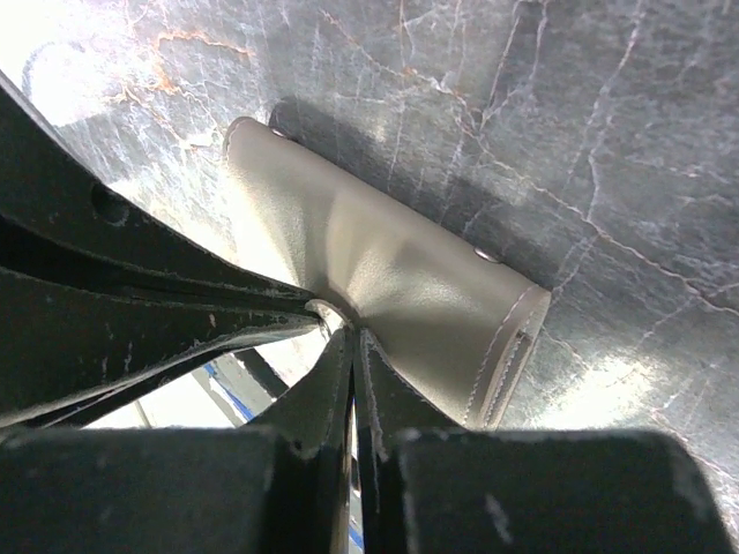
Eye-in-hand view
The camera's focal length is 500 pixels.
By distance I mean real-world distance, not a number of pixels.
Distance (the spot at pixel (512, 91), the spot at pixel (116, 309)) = 83 mm
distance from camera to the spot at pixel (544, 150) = 96 mm
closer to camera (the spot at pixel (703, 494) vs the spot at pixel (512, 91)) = the spot at pixel (703, 494)
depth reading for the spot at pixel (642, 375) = 106 mm
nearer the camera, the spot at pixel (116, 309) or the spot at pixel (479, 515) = the spot at pixel (479, 515)
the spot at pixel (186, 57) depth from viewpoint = 174 mm
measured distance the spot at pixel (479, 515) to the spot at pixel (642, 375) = 91 mm
